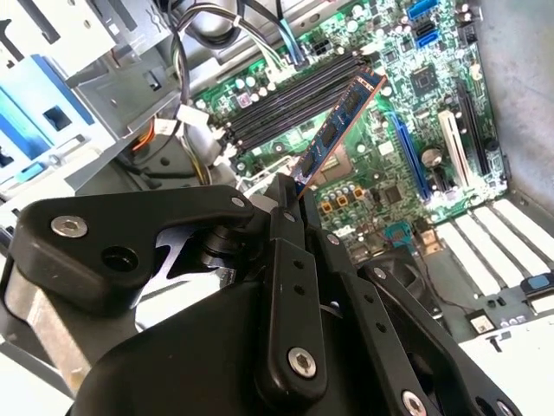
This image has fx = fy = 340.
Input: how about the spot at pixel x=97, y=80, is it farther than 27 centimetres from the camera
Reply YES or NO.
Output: NO
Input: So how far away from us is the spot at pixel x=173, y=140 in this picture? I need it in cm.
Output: 34.6 centimetres
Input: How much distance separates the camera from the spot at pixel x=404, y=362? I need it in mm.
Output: 74 millimetres
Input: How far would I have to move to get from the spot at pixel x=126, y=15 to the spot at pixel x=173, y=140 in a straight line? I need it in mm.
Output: 123 millimetres
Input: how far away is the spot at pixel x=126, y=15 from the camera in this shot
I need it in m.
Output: 0.247 metres
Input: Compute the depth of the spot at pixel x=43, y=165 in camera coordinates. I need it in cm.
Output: 19.7 centimetres
